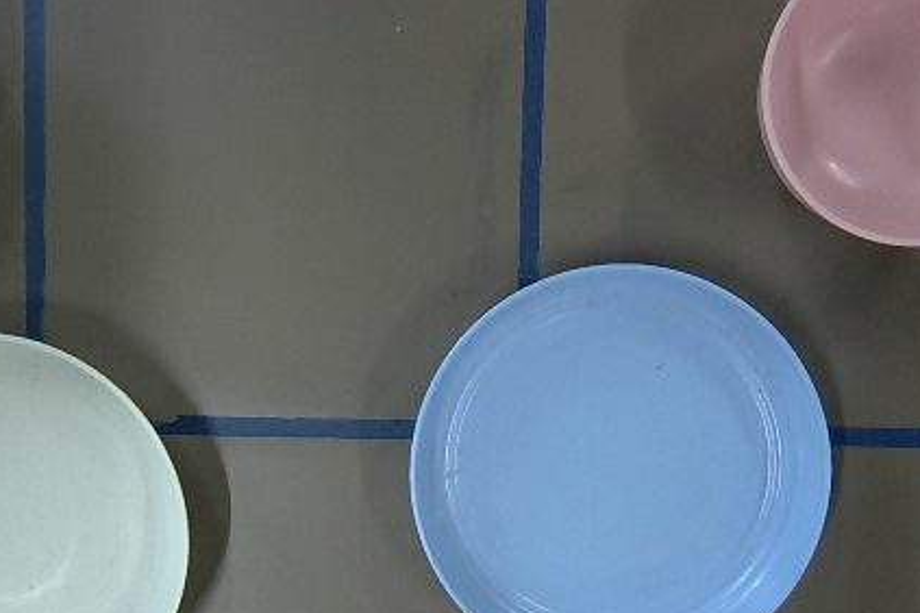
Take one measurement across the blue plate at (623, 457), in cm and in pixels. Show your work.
Physical span: about 20.1 cm
Opposite edges: (412, 471), (829, 471)
Apparent span = 829 - 412 = 417 px
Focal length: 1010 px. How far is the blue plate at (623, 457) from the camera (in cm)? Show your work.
Distance from the camera = focal length * physical span / apparent span = 1010 * 20.1 / 417 = 48.7 cm
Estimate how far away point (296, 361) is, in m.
0.50
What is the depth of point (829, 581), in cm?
50.9
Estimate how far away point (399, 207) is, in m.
0.50
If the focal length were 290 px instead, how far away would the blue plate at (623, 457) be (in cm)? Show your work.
Distance from the camera = focal length * physical span / apparent span = 290 * 20.1 / 417 = 14.0 cm
